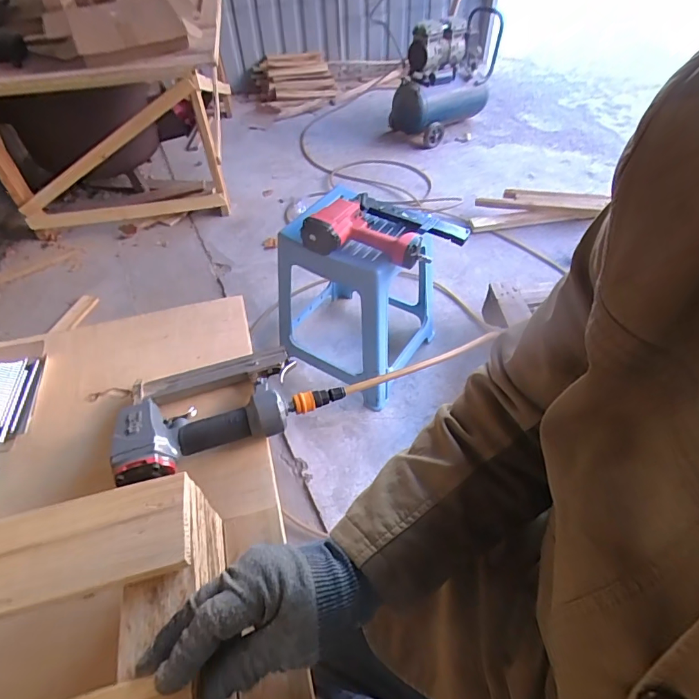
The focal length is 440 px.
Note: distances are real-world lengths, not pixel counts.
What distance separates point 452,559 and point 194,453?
314mm

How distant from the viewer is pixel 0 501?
524 millimetres

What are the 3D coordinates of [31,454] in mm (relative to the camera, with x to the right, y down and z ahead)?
(-399, 131, 559)

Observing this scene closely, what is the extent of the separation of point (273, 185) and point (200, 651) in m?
1.73

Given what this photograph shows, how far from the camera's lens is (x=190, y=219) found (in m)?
1.69

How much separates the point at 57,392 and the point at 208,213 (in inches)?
48.96

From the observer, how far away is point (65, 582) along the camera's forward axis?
1.088 feet

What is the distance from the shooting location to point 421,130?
1.98 meters

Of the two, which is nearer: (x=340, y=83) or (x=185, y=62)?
(x=185, y=62)

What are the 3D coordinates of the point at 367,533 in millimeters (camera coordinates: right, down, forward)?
(14, 145, 351)

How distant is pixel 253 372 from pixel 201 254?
115.8cm

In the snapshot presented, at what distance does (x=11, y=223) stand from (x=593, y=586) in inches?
83.94

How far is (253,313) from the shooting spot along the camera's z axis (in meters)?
1.48

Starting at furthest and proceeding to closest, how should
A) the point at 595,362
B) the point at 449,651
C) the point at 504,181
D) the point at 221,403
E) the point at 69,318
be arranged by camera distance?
the point at 504,181
the point at 69,318
the point at 221,403
the point at 449,651
the point at 595,362

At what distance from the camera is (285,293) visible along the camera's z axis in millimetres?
1145

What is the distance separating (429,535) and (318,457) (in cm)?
85.9

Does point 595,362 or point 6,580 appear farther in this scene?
point 6,580

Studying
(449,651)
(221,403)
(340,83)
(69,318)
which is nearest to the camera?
(449,651)

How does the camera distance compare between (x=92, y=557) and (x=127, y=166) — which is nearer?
(x=92, y=557)

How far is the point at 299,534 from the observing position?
1055 mm

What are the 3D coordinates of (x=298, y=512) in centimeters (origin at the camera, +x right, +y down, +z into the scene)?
(-12.5, 39.9, 108.7)

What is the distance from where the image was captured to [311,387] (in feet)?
4.43

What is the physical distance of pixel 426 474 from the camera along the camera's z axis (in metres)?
0.37
